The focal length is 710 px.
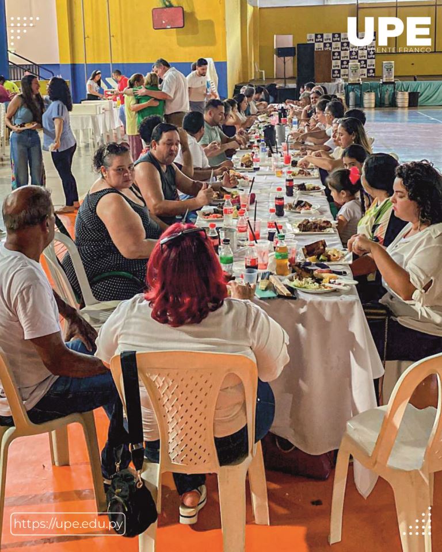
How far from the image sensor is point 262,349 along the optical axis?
188 centimetres

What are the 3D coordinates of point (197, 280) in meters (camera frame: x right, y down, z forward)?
(-0.06, 0.01, 1.79)

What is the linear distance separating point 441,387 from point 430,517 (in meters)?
0.50

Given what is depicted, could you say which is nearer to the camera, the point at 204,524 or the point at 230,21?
the point at 204,524

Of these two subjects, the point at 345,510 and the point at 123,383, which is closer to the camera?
the point at 123,383

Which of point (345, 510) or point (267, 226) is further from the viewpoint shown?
point (267, 226)

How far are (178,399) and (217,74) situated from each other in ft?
42.5

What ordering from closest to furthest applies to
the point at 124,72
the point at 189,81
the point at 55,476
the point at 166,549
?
the point at 166,549, the point at 55,476, the point at 189,81, the point at 124,72

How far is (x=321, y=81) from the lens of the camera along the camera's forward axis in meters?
21.3

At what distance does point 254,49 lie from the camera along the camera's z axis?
852 inches

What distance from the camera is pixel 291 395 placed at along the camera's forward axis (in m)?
2.55

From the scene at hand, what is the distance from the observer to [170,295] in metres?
1.79

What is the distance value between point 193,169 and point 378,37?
17935 millimetres

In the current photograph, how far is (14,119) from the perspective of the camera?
6.97 meters

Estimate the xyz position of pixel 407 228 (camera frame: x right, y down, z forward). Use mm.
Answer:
(776, -198, 2947)

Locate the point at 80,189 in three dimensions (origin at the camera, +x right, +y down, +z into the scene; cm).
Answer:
(-179, -110, 898)

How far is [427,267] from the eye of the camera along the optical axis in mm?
2584

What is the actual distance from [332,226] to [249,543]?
176 cm

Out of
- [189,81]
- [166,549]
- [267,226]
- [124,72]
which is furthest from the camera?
[124,72]

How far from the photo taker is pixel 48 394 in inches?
87.4

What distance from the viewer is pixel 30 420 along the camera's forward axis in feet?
7.14

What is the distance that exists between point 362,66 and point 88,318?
2016cm

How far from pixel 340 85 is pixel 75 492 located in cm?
1780
